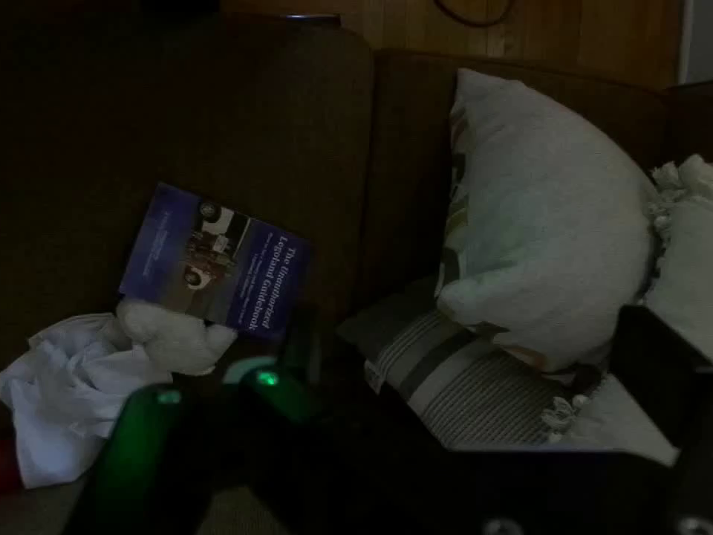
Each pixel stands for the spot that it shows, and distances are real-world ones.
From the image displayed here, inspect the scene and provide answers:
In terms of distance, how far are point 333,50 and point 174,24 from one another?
8.36 inches

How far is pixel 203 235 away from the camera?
742 mm

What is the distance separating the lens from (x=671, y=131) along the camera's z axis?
93.6 cm

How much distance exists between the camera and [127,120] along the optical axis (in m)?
0.707

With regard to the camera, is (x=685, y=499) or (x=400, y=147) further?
(x=400, y=147)

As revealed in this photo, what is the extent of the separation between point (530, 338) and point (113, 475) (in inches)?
22.50

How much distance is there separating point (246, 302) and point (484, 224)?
342mm

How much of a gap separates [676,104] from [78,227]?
3.153 ft

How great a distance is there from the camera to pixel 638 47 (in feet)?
4.727

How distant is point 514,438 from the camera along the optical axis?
2.166 ft

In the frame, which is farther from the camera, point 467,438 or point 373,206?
point 373,206

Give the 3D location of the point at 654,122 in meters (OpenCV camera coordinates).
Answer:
(0.511, -0.249, 0.932)

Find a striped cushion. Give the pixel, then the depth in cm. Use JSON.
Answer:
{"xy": [469, 390], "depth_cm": 72.0}

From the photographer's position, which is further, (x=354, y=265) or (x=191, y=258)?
(x=354, y=265)

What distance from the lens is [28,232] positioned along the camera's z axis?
2.299 ft

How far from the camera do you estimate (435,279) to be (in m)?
0.842

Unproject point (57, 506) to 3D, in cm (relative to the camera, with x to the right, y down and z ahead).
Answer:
(-36.6, 29.3, 67.0)

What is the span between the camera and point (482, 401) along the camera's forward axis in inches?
27.68

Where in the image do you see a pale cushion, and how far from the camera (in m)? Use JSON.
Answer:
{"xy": [550, 238], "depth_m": 0.608}

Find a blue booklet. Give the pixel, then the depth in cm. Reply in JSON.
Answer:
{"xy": [216, 261], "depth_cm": 74.8}

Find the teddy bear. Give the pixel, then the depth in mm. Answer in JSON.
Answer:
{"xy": [175, 337], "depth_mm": 708}

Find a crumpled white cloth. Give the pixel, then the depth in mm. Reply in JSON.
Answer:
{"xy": [79, 394], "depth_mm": 689}
